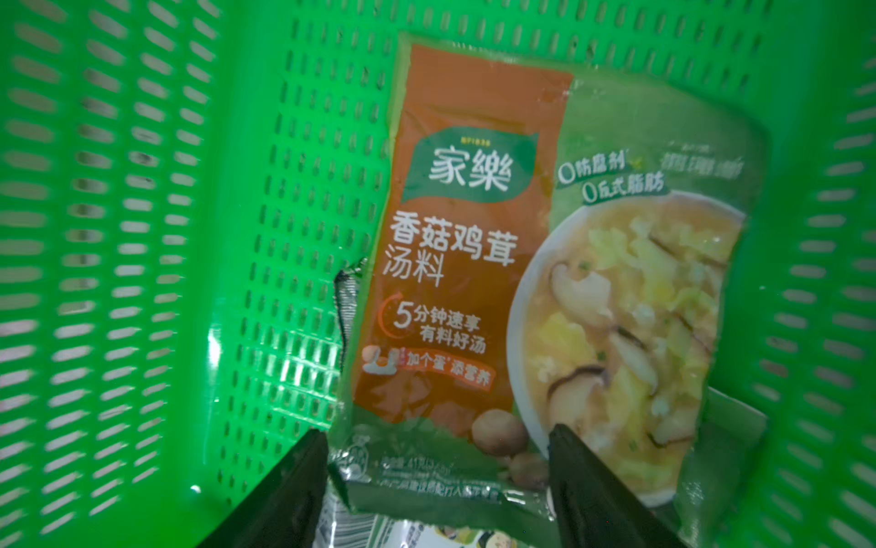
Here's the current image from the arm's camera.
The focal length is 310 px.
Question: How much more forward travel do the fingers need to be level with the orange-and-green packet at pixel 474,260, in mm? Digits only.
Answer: 36

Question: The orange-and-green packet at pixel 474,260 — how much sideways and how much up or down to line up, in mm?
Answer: right: 14; up: 41

